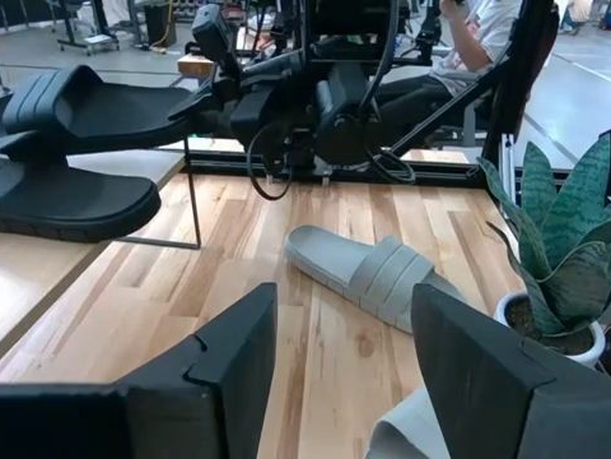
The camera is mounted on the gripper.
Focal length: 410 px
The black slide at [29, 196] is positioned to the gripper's left.
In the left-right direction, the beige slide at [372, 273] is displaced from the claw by 0.06 meters right.
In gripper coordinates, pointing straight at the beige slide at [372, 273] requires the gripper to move down.
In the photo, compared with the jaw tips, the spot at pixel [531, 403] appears lower.
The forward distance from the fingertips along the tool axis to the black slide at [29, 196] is 0.26 meters.
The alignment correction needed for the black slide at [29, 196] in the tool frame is 0.27 meters left and 0.04 meters down.
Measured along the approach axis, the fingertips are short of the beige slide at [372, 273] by 0.35 meters.
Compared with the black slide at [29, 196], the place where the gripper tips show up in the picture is lower.
